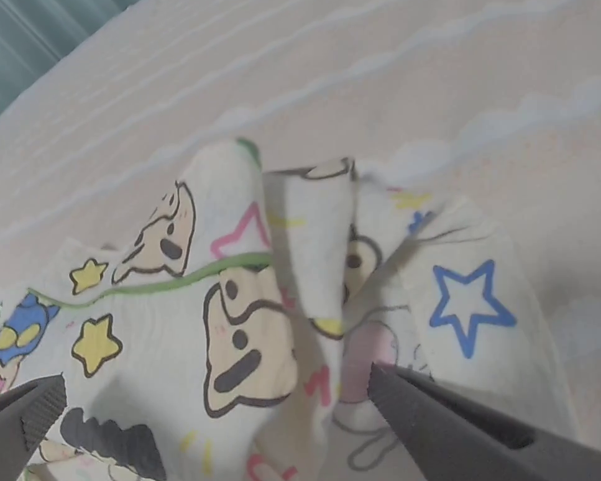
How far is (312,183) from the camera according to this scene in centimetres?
9.2

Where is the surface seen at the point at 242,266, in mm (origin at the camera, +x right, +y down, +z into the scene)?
(-14, 7, 81)

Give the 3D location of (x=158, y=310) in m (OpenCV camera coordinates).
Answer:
(-0.043, 0.022, 0.091)

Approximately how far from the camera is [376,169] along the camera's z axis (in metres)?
0.13

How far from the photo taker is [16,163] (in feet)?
1.21

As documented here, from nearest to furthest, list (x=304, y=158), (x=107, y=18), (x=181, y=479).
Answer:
1. (x=181, y=479)
2. (x=304, y=158)
3. (x=107, y=18)

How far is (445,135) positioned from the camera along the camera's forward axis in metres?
0.13

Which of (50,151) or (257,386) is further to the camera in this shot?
(50,151)

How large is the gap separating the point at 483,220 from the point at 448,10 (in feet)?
0.50

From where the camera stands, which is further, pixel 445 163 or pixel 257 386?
pixel 445 163

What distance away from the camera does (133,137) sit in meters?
0.23

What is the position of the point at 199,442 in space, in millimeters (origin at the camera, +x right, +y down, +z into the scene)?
(-22, 50, 70)

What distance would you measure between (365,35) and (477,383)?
0.19 metres

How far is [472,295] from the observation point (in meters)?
0.09

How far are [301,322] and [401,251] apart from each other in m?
0.05

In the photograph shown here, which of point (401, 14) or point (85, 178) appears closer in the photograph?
point (401, 14)

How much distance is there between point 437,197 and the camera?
3.91 inches

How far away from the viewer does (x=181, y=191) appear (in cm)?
9.8

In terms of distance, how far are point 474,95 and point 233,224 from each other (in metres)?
0.12

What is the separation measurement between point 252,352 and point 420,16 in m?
0.21

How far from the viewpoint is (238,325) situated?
0.08 m

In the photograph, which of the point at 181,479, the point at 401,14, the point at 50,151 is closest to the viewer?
the point at 181,479

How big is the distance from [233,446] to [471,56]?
0.19 m
